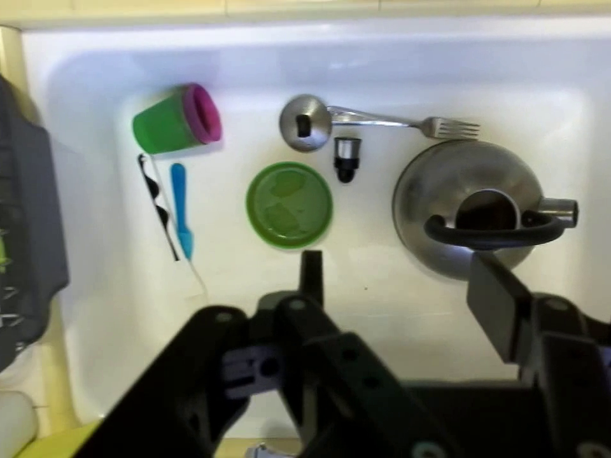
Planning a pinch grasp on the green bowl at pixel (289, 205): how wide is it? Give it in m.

0.119 m.

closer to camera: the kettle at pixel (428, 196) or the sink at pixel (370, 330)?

The kettle.

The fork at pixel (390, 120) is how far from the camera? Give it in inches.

25.1 in.

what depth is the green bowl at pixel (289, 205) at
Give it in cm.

64.3 cm.

